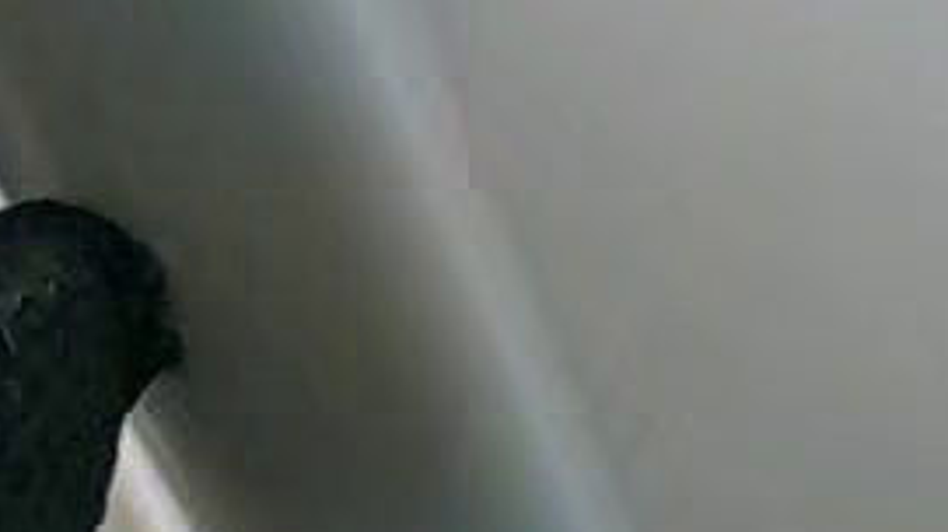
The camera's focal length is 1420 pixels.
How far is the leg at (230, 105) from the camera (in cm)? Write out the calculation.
Real size ≈ 2.6 cm
Endpoints: (60, 192), (401, 20)
Size in pixels = √((401 - 60)² + (192 - 20)²) = 382 px
Distance from the camera = focal length · real size / size in pixels = 1420 · 2.6 / 382 = 9.7 cm
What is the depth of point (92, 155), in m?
0.092
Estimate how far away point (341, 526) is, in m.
0.100
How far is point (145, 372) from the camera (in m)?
0.094
